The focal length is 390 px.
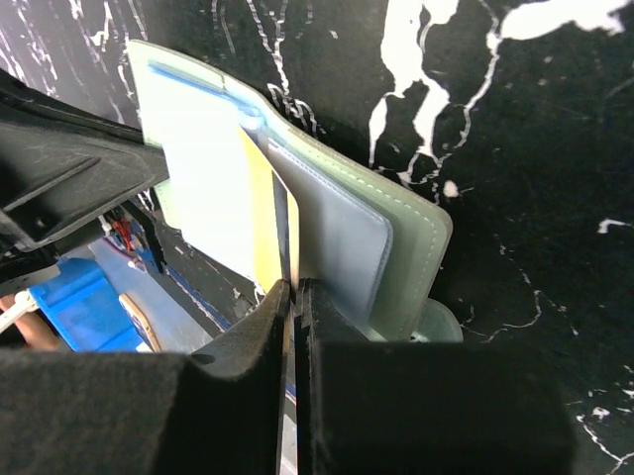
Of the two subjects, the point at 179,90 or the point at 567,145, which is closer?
the point at 567,145

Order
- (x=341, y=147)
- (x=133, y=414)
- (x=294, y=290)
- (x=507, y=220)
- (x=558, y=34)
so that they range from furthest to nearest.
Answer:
(x=294, y=290) → (x=341, y=147) → (x=507, y=220) → (x=558, y=34) → (x=133, y=414)

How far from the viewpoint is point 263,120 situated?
13.6 cm

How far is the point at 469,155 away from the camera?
0.306ft

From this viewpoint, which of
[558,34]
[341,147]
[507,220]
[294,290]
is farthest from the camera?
[294,290]

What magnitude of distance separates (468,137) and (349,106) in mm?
36

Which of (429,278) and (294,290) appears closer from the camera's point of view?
(429,278)

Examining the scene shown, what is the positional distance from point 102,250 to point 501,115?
2.136 ft

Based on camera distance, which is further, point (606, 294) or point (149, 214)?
point (149, 214)

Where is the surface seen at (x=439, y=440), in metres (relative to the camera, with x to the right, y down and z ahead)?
(0.009, 0.015, 0.030)

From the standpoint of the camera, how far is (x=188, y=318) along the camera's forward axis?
0.41m

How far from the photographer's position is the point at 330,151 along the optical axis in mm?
120

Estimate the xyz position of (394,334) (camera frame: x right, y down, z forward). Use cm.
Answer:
(2.7, 3.3, 13.6)

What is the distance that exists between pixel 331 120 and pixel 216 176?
0.07 m

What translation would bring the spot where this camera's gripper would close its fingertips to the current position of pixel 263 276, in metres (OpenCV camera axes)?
(-0.017, -0.001, 0.027)

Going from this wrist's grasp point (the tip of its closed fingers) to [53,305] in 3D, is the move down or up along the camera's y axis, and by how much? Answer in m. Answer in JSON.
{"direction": "down", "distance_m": 0.095}

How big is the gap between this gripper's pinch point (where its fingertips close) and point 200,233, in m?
0.08

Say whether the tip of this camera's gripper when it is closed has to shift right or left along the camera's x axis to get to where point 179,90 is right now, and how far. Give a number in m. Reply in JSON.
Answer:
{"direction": "left", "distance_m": 0.048}

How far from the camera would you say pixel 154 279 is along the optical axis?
43.5cm

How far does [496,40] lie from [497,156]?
0.02 metres

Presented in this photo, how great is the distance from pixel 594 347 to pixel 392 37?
91 mm

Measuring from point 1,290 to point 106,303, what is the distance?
0.45 meters

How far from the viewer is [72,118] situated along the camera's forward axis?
0.611 feet

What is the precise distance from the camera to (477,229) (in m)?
0.10

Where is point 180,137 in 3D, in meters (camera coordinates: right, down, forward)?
(-0.061, -0.046, 0.173)

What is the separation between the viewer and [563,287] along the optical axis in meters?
0.09

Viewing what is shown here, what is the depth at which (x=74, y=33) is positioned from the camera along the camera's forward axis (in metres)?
0.23
